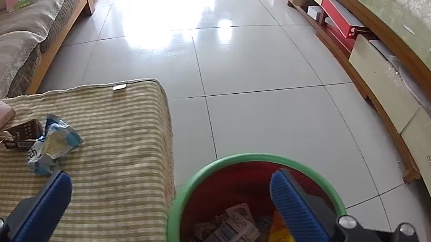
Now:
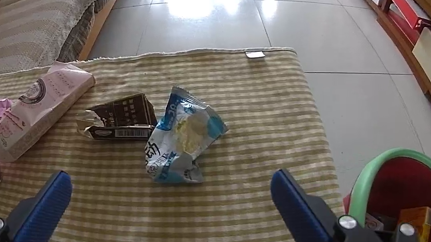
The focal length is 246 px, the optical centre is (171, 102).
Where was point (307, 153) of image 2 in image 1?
[135, 157]
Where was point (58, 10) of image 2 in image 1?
[7, 53]
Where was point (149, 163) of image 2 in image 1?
[29, 161]
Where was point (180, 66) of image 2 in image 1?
[67, 99]
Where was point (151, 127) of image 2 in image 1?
[36, 140]
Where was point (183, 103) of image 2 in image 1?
[53, 124]
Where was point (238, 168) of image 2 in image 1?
[85, 166]
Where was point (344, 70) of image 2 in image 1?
[272, 87]
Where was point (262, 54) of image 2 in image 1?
[124, 86]
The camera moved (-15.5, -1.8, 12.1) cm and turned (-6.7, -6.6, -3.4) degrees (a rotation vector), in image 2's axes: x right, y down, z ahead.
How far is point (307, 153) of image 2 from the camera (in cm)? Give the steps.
Same point in image 1: (135, 157)
Lens distortion: too large to triangulate
Depth ≈ 22.0 cm
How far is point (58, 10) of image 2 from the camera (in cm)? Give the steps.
Same point in image 1: (7, 53)
Lens distortion: too large to triangulate
Depth ≈ 67.8 cm
